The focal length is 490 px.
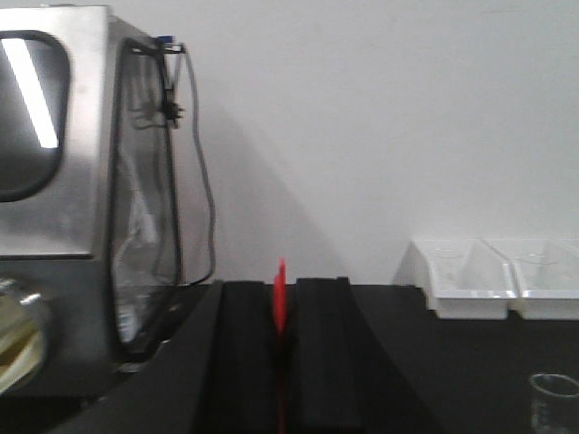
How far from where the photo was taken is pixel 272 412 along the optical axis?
77 mm

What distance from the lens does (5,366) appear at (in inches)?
23.83

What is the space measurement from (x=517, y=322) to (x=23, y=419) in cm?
84.9

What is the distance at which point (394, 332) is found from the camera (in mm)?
939

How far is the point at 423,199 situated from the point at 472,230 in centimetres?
13.4

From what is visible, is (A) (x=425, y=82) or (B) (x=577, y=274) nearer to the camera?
(B) (x=577, y=274)

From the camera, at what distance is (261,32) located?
108.5cm

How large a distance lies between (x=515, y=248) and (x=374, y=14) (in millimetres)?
620

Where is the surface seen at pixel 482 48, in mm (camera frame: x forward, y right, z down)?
(1072, 423, -372)

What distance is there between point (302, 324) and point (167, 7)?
3.735ft

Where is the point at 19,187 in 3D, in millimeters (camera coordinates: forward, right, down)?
(612, -339, -37)

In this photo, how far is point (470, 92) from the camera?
1.092m

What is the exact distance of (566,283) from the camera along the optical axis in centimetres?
99.8

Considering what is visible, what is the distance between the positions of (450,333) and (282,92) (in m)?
0.620

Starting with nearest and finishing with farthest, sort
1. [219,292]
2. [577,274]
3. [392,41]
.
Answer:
[219,292] < [577,274] < [392,41]

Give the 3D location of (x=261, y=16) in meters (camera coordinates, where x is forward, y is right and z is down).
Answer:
(1.078, -0.064, -0.451)

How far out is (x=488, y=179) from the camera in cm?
113.1

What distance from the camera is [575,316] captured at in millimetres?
967

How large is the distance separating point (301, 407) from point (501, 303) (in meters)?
0.978

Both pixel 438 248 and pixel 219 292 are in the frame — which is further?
pixel 438 248

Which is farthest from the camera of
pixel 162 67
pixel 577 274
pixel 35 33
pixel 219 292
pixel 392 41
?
pixel 392 41

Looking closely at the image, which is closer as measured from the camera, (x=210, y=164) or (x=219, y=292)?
(x=219, y=292)

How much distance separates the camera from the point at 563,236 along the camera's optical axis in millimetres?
1150
